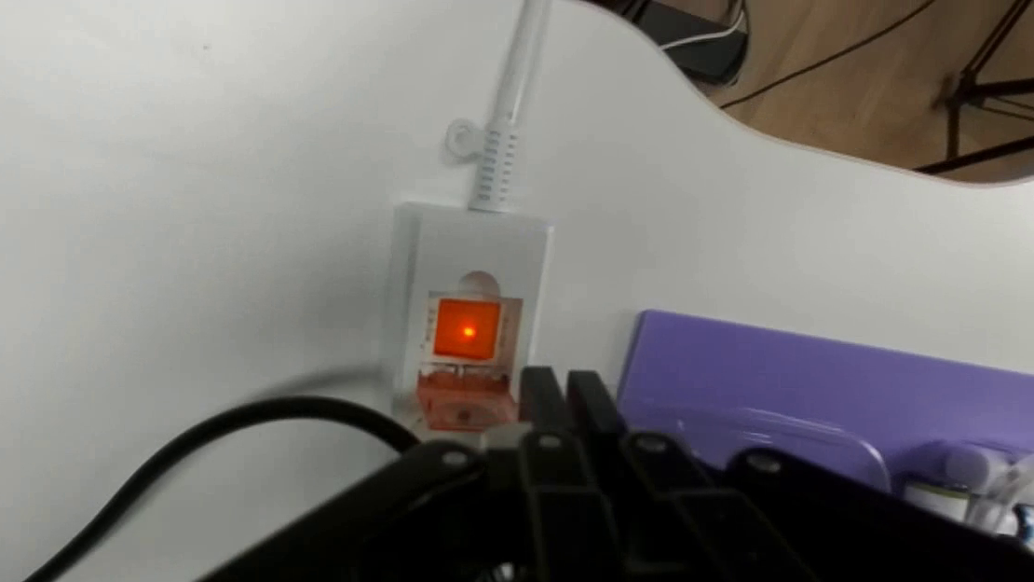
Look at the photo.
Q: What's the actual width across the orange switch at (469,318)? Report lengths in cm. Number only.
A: 2.3
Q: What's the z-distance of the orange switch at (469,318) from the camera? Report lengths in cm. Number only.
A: 25.2
